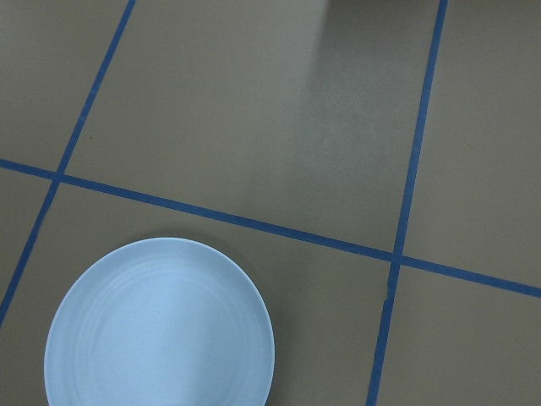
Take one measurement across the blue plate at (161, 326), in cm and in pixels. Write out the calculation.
Real span ≈ 22.5 cm
Edge pixels: (52, 321), (270, 321)
Span in pixels = 270 - 52 = 218 px
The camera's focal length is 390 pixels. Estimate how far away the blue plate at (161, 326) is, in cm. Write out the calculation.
Distance = focal length * real span / span in pixels = 390 * 22.5 / 218 = 40.3 cm
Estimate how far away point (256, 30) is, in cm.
50.9
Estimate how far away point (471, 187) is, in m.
0.45
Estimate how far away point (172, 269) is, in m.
0.42
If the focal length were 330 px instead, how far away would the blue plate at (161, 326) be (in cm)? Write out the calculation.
Distance = focal length * real span / span in pixels = 330 * 22.5 / 218 = 34.1 cm
